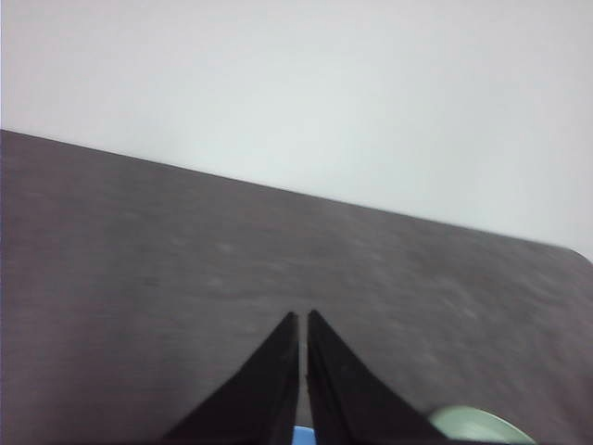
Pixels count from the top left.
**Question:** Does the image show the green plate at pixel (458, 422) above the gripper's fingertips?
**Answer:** no

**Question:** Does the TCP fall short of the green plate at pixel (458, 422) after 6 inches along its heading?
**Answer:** yes

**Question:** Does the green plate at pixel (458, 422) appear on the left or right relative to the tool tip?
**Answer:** right

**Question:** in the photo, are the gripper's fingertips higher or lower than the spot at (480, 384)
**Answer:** higher

